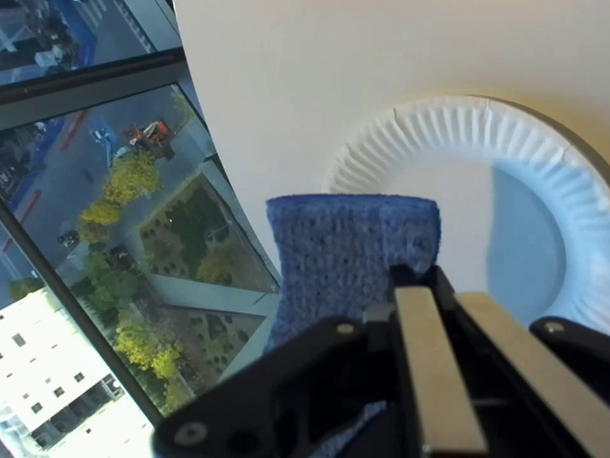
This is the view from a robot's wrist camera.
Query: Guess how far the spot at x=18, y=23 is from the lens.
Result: Around 73.1 in
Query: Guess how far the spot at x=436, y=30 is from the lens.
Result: Around 11.1 in
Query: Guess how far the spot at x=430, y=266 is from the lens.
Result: Around 6.5 in
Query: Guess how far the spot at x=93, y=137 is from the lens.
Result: Around 87.5 in
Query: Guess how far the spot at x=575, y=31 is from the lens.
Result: Around 9.4 in
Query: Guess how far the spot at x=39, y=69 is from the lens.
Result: Around 73.8 in
